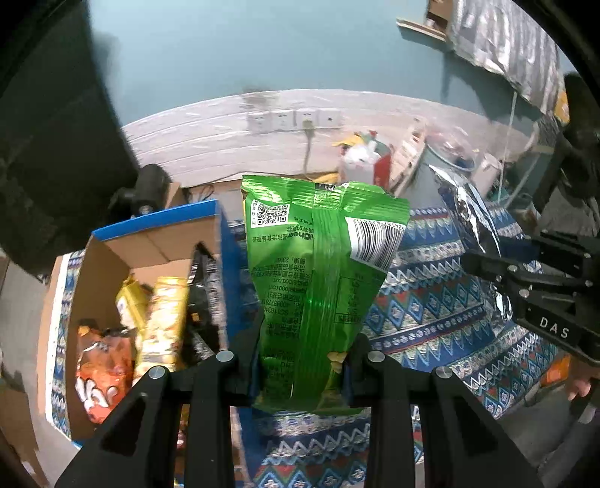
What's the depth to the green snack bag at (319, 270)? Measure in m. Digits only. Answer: 0.078
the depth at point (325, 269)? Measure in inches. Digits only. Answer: 3.1
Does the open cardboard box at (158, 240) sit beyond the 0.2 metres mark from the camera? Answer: yep
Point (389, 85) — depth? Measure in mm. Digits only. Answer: 618
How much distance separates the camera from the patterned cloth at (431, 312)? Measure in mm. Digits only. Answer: 305
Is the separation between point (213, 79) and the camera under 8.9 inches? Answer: nope
